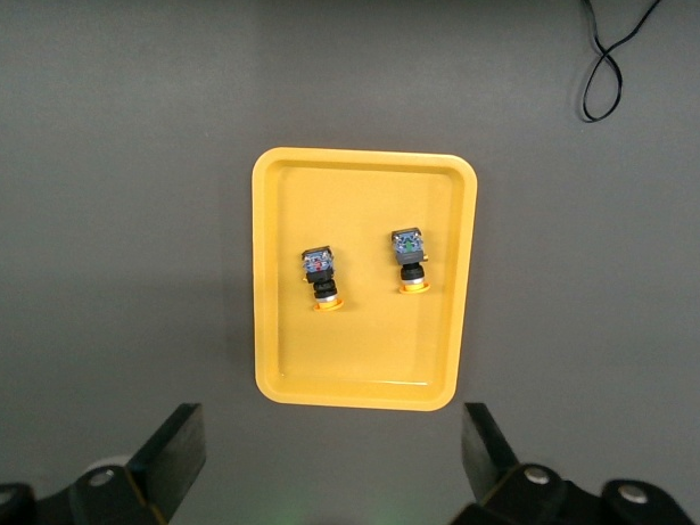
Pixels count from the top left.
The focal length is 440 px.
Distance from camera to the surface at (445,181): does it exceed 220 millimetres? Yes.
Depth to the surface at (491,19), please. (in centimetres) Approx. 49.5 centimetres.
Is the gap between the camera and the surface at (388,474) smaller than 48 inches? Yes.
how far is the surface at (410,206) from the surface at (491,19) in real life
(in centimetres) Approx. 22.9 centimetres.
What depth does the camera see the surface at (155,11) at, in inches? Approx. 20.1 inches.
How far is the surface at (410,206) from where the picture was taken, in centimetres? Approx. 54.9 centimetres.
